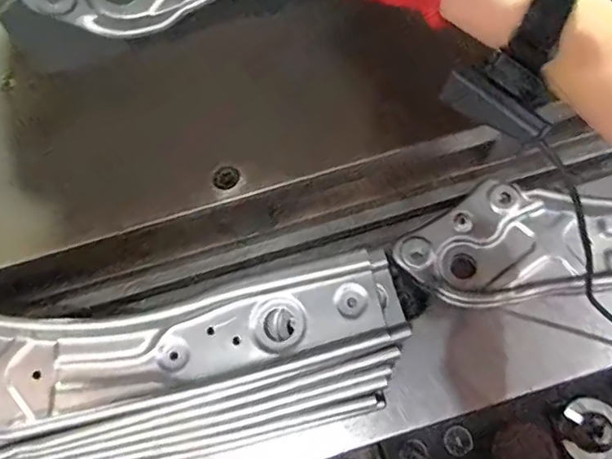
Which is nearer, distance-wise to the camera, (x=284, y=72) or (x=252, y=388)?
(x=252, y=388)

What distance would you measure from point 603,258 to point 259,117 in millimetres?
347

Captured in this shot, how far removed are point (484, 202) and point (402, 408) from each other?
204 millimetres

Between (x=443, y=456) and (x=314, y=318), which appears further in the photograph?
(x=443, y=456)

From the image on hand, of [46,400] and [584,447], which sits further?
[584,447]

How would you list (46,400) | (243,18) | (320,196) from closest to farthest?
(46,400) → (243,18) → (320,196)

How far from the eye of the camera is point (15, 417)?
0.428 metres

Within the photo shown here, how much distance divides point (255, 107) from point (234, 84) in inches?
1.13

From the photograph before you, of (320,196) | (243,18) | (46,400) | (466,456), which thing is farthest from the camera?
(466,456)

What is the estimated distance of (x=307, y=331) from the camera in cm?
43.7

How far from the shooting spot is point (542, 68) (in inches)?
12.32

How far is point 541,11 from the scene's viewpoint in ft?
0.991

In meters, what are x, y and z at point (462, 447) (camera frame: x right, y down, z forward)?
(0.172, 0.235, 0.602)

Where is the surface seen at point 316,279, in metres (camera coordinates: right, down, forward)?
(0.010, 0.039, 0.442)

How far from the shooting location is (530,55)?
31.3cm

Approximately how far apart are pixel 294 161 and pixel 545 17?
0.931ft

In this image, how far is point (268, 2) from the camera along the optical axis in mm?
476

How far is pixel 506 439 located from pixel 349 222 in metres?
0.299

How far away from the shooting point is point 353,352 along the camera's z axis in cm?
43.8

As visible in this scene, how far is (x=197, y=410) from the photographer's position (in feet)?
1.464

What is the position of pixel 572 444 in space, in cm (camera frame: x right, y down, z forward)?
(28.6, 22.8, 58.4)

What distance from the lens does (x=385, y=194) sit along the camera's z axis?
1.751 ft

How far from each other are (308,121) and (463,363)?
271 mm
